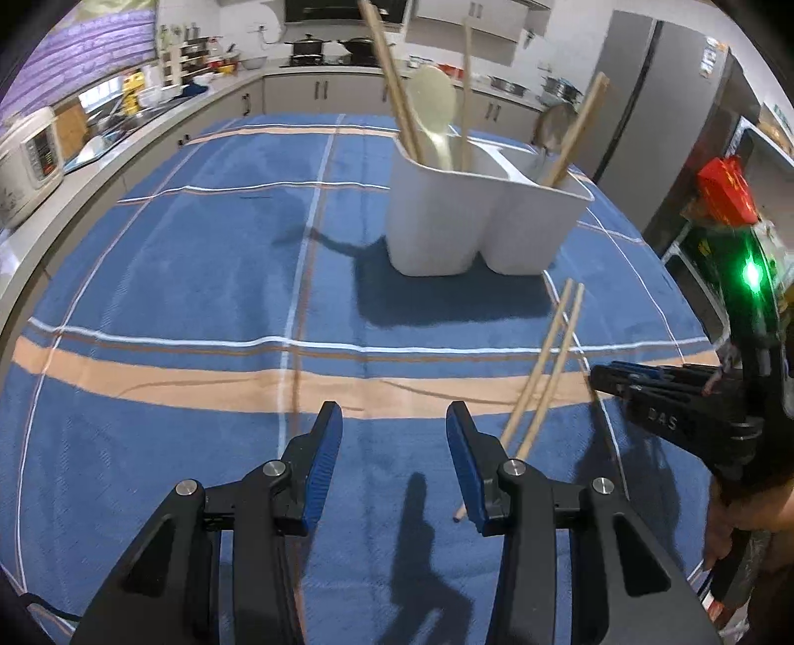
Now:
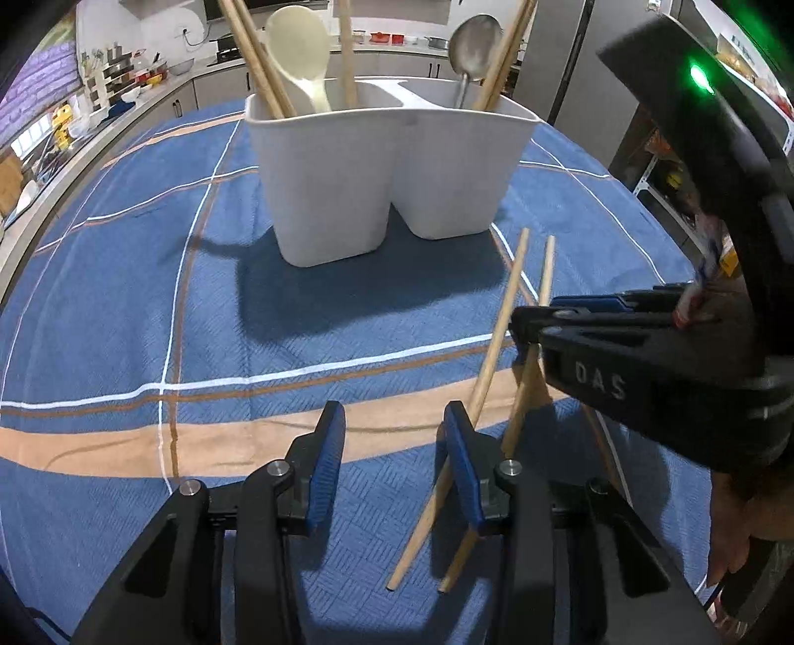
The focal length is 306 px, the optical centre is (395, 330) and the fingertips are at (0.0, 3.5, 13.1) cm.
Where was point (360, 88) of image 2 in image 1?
[472, 149]
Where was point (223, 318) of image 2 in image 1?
[340, 299]
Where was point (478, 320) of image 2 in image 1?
[531, 338]
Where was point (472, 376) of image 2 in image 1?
[525, 374]
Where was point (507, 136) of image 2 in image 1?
[570, 211]
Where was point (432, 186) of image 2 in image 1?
[511, 238]
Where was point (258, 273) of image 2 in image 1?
[370, 272]
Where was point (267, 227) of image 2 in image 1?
[377, 238]
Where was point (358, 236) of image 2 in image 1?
[454, 262]
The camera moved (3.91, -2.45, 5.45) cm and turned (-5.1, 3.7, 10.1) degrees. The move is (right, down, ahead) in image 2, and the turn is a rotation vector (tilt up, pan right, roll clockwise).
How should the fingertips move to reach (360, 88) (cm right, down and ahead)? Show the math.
Same point in image 1: (472, 149)
Lens distortion: too large to triangulate
Depth ≈ 13.4 cm
Right of the camera ≈ -2.0 cm
Down from the camera ≈ -13.9 cm
From the fingertips = (right, down, depth) - fingertips = (-2.0, -13.9, 13.4) - (0.0, 3.5, 13.1) = (-2.0, -17.4, 0.3) cm
Between the fingers? no
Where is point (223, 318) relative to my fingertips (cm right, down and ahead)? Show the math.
Same point in image 1: (340, 299)
Lens distortion: too large to triangulate
Depth ≈ 14.6 cm
Right of the camera ≈ -9.3 cm
Down from the camera ≈ -0.7 cm
From the fingertips = (right, down, depth) - fingertips = (-9.3, -0.7, 14.6) - (0.0, 3.5, 13.1) = (-9.3, -4.2, 1.5) cm
Between the fingers? no
